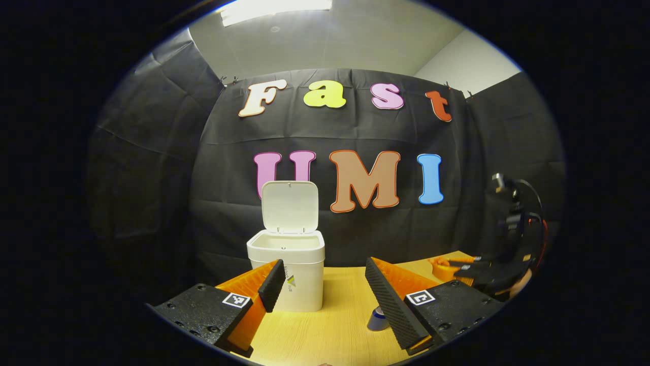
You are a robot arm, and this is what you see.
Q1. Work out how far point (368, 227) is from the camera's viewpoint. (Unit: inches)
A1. Its depth is about 27.6 in.

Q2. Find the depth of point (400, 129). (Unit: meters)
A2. About 0.682 m.

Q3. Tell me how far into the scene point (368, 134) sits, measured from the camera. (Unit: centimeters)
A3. 70.2 cm.

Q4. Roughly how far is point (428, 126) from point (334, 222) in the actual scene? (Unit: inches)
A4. They're about 29.0 in apart.

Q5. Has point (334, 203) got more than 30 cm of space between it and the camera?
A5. Yes

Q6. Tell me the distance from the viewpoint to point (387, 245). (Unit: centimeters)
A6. I'd estimate 69.4 cm.

